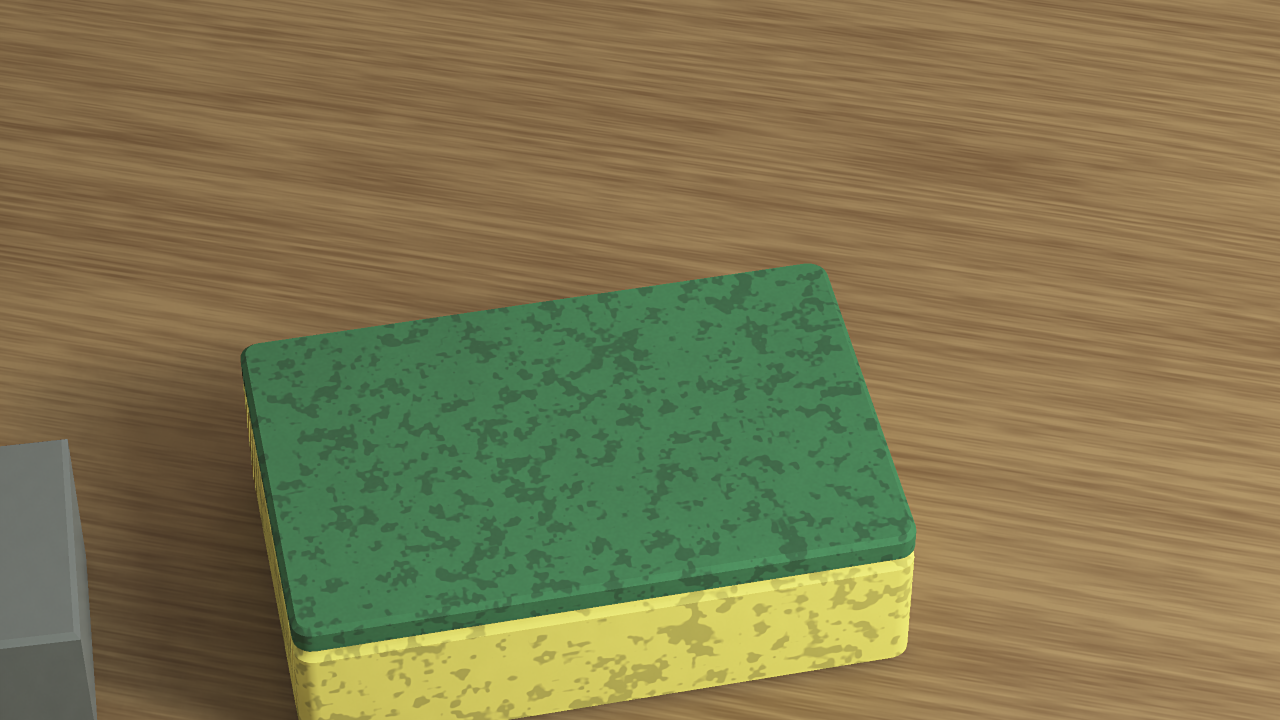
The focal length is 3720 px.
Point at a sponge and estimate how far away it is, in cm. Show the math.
Pixel: (577, 501)
Endpoints: (267, 548), (891, 457)
Apparent size = sqrt((891 - 267)**2 + (548 - 457)**2) = 631 px
Actual size ~ 11.2 cm
Depth = focal length * actual size / apparent size = 3720 * 11.2 / 631 = 66.0 cm
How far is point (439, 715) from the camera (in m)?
0.658
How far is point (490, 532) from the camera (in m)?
0.652
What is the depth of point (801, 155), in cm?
77.0
